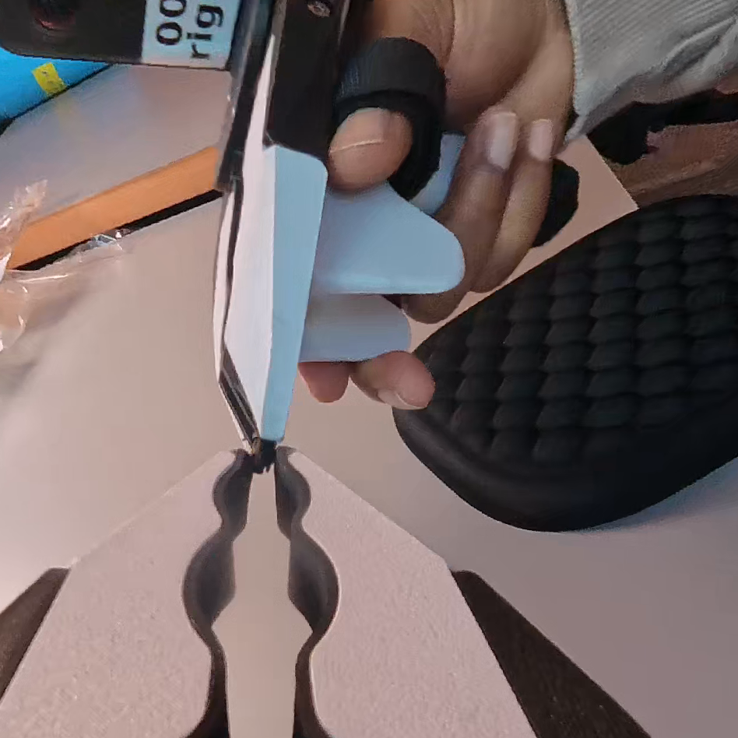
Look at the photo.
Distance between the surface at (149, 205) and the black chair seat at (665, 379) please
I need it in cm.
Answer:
About 45.3cm.
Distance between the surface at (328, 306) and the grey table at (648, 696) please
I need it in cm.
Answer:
About 14.6cm.
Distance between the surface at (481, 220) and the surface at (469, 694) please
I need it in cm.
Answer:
About 16.3cm.
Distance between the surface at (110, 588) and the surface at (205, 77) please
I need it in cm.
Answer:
About 73.3cm.
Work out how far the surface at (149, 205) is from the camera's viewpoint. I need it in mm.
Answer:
About 561mm.
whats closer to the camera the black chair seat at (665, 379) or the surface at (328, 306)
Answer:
The surface at (328, 306).
